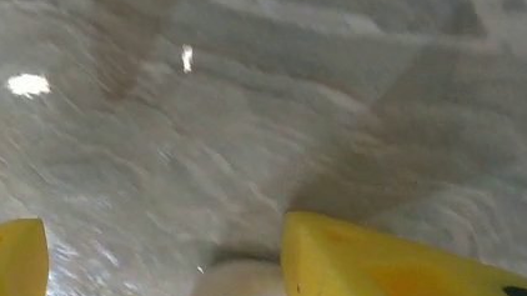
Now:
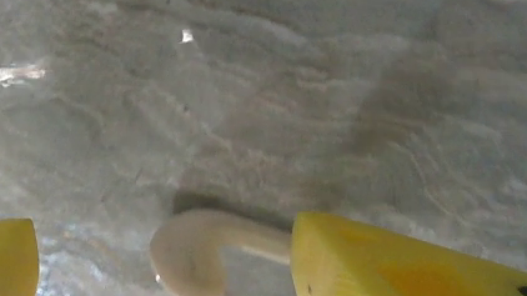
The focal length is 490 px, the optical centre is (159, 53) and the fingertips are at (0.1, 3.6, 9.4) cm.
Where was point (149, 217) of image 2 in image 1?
[187, 271]
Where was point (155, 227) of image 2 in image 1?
[193, 281]
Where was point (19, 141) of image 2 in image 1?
[57, 191]
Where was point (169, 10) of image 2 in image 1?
[222, 72]
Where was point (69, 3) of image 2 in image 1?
[119, 61]
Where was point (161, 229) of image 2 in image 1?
[199, 282]
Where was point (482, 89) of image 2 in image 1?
out of view
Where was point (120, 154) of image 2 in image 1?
[161, 208]
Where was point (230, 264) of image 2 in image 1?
out of view
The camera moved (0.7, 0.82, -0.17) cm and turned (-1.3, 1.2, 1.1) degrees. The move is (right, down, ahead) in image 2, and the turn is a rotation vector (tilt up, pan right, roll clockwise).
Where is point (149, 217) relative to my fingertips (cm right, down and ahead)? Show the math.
In image 1: (187, 271)
Lens distortion: small
Corrected for the turn = (187, 271) rotated by (1.3, -1.2, -1.1) degrees = (181, 257)
Disparity in y = 257 - 217 = 40 px
Pixels from centre = 257 - 53 = 204 px
Depth = (focal length * move down - pixels from centre * move ahead) / disparity = (490 * 0.82 - 204 * (-0.17)) / 40 = (401.8 - (-34.68)) / 40 = 436.48 / 40 = 10.9 cm
Right of the camera = (x - centre x) * depth / focal length = (149 - 159) * 10.9 / 490 = -0.2 cm
Down from the camera = (y - centre y) * depth / focal length = (217 - 53) * 10.9 / 490 = 3.6 cm
Offset = (right, down, depth) - fingertips = (-0.2, 3.6, 10.9) - (0.1, 3.6, 9.4) = (-0.3, 0.0, 1.5) cm
Between the fingers? maybe
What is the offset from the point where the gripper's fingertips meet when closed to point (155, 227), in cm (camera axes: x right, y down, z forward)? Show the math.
In image 1: (193, 281)
Lens distortion: small
Corrected for the turn = (193, 281) rotated by (1.3, -1.2, -1.1) degrees = (187, 267)
Disparity in y = 267 - 227 = 40 px
Pixels from centre = 267 - 53 = 214 px
Depth = (focal length * move down - pixels from centre * move ahead) / disparity = (490 * 0.82 - 214 * (-0.17)) / 40 = (401.8 - (-36.38)) / 40 = 438.18 / 40 = 11.0 cm
Right of the camera = (x - centre x) * depth / focal length = (155 - 159) * 11.0 / 490 = -0.1 cm
Down from the camera = (y - centre y) * depth / focal length = (227 - 53) * 11.0 / 490 = 3.9 cm
Offset = (right, down, depth) - fingertips = (-0.1, 3.9, 11.0) - (0.1, 3.6, 9.4) = (-0.2, 0.3, 1.6) cm
Between the fingers? maybe
